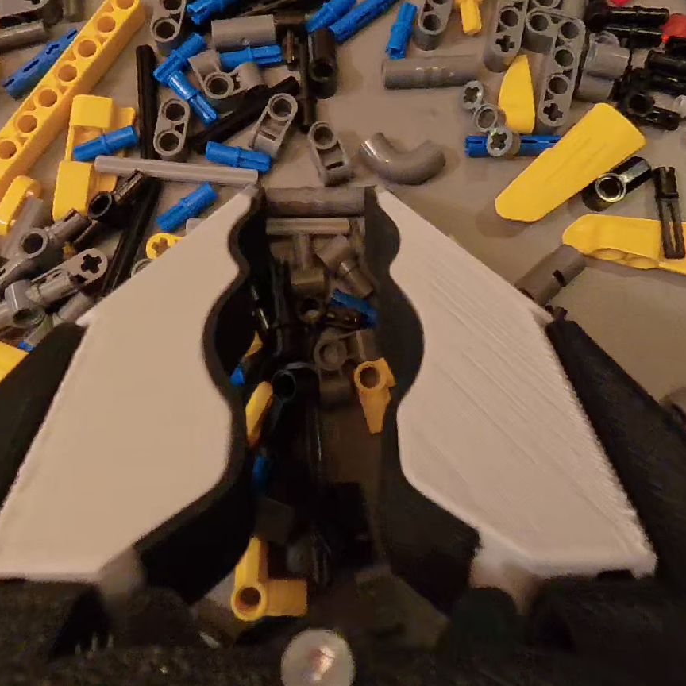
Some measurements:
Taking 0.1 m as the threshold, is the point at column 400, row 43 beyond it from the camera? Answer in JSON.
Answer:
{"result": true}
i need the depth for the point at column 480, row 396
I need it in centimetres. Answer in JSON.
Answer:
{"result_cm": 8.5}
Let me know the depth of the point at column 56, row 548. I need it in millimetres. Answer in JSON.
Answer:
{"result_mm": 67}
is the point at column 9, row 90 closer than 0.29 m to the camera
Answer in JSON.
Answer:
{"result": true}
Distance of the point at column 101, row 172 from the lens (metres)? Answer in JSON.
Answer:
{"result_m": 0.148}
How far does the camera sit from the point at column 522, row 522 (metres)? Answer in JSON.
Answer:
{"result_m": 0.071}
